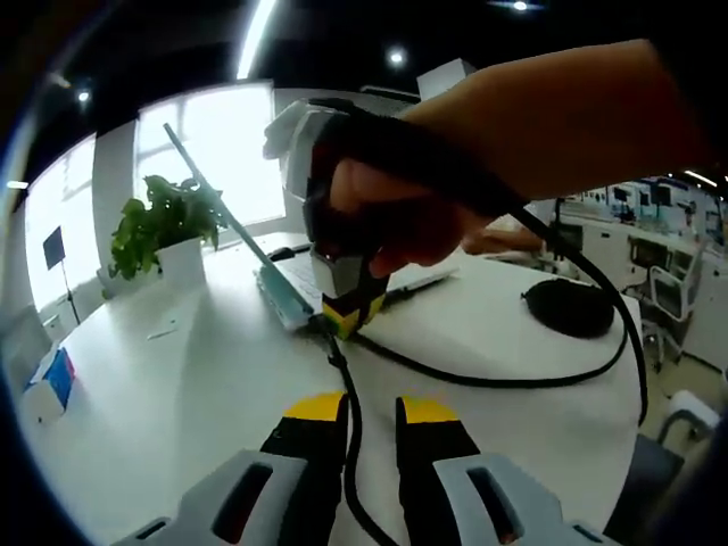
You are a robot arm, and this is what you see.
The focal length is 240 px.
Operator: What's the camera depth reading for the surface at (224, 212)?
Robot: About 17.0 cm.
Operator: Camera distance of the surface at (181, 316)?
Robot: About 33.9 cm.
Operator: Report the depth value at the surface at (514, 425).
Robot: About 10.8 cm.
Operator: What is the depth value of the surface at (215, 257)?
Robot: About 109.1 cm.
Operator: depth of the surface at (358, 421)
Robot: About 12.9 cm.
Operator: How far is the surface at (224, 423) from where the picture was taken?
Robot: About 13.0 cm.
